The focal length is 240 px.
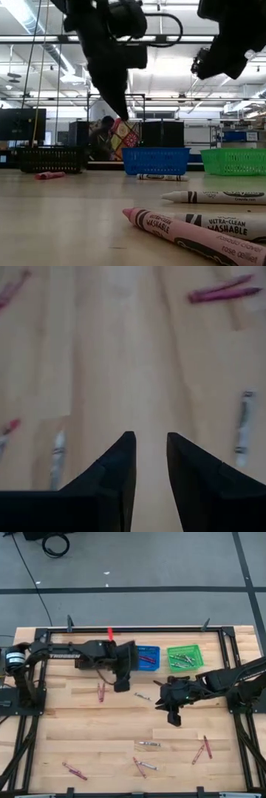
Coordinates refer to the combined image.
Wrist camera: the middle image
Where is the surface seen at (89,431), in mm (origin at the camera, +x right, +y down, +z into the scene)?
(-50, 37, 276)

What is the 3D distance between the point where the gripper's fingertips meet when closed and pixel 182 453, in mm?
26

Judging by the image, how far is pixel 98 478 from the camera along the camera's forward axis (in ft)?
0.212

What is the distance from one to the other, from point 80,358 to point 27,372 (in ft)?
0.253

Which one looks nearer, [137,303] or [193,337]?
[193,337]

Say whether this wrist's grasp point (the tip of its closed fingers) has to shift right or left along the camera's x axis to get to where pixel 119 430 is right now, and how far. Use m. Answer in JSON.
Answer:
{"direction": "left", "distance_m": 0.025}

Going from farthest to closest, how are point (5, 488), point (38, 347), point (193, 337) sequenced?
point (38, 347), point (193, 337), point (5, 488)

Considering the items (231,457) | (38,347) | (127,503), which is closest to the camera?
(127,503)

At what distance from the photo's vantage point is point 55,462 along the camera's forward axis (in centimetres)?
26.4

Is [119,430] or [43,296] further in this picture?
[43,296]

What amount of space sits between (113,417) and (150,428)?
0.044 metres

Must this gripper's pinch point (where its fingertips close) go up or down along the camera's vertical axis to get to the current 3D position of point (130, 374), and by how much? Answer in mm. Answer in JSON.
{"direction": "up", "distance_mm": 49}

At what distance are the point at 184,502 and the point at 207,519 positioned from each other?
0.019 meters

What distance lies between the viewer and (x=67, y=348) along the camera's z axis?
33.3 centimetres

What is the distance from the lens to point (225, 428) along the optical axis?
0.251 m

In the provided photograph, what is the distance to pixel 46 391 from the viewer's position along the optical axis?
31.0cm

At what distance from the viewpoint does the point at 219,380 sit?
27.4 cm

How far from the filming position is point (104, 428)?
275mm

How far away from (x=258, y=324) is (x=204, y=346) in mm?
70

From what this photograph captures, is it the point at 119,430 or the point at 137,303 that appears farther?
the point at 137,303

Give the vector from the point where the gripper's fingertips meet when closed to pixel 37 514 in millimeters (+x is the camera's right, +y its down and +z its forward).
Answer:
(-24, -2, -74)

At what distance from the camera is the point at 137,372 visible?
0.976 feet

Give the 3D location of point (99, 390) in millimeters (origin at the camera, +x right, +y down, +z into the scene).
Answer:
(-41, -10, 296)

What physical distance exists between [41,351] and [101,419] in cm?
14.3

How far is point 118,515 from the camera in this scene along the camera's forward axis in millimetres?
63

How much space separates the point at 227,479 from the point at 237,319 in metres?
0.289

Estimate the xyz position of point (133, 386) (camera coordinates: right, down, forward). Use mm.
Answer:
(0, -15, 291)
